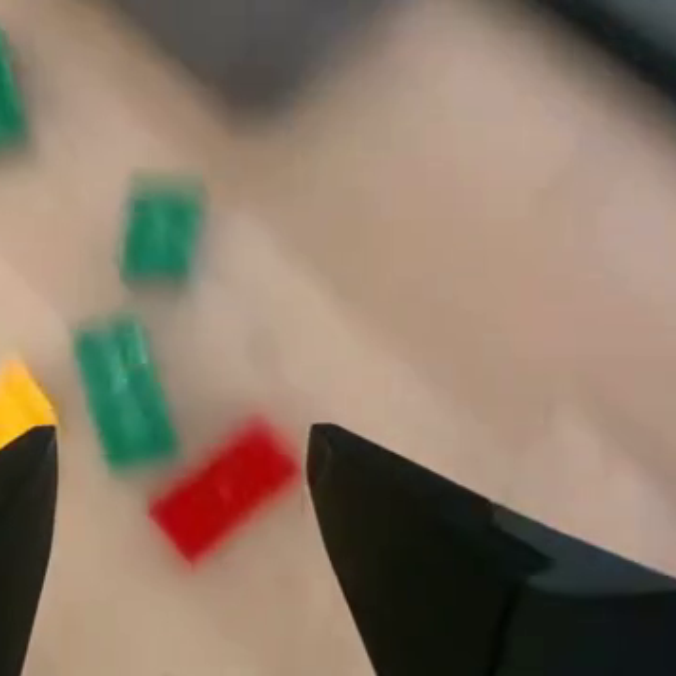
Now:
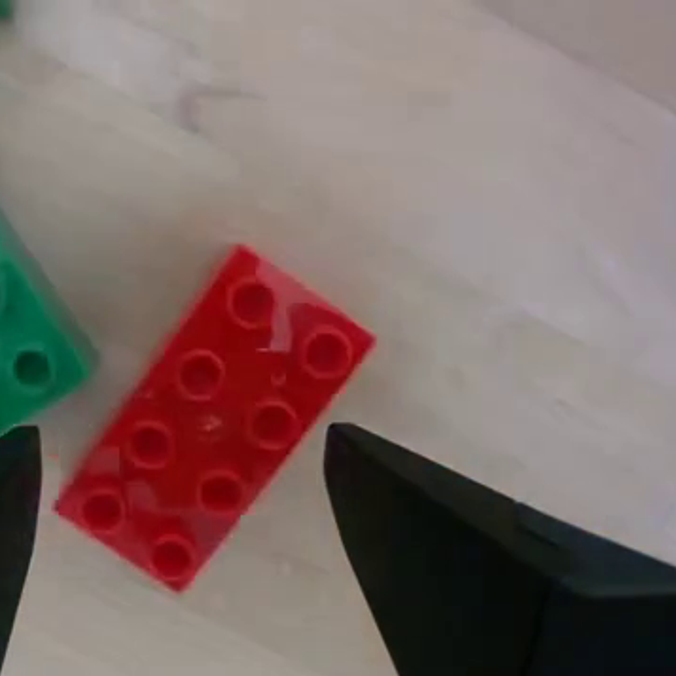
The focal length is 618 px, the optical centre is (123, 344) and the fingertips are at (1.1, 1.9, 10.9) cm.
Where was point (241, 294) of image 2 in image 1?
[258, 444]
